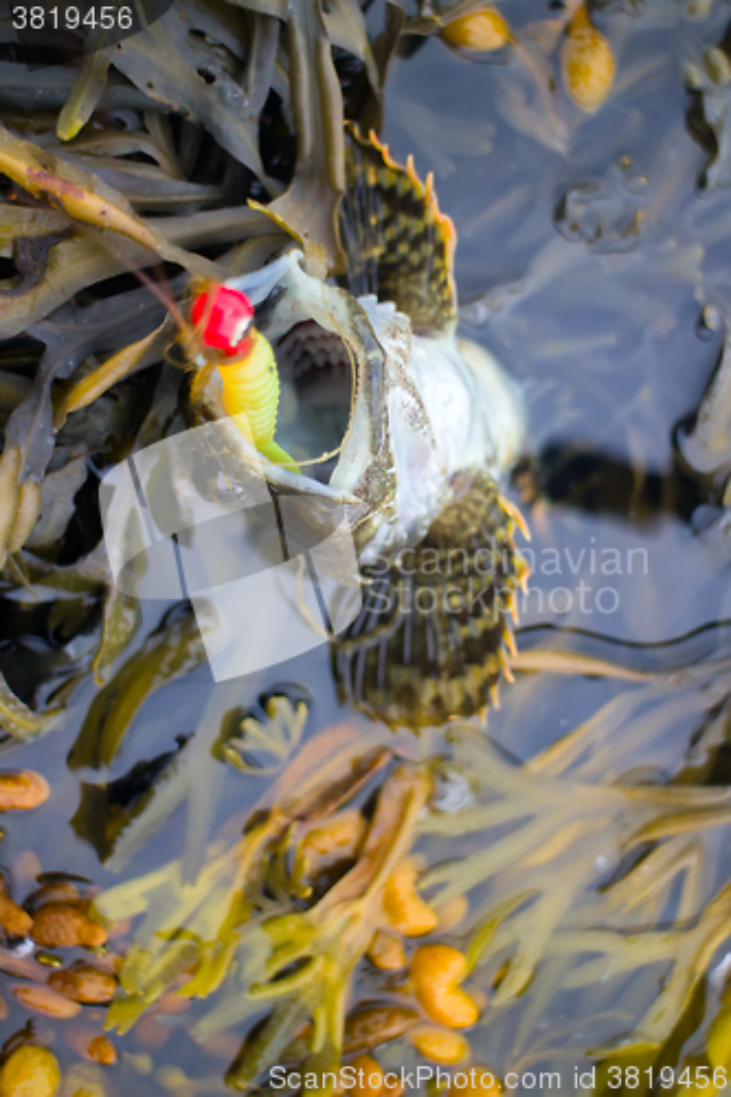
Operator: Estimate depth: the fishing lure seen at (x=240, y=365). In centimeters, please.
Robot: 21.1 cm.
